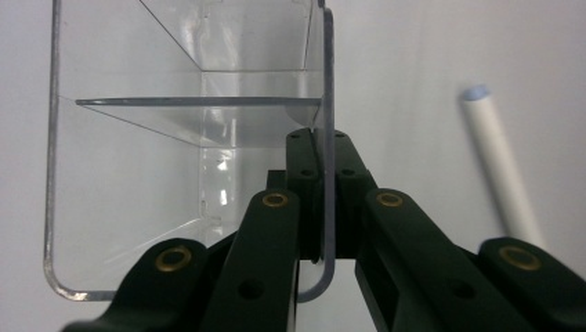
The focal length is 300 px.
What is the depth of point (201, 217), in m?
0.20
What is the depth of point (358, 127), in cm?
17.8
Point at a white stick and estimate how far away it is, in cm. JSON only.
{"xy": [505, 179], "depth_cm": 16.2}
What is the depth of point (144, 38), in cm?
14.3
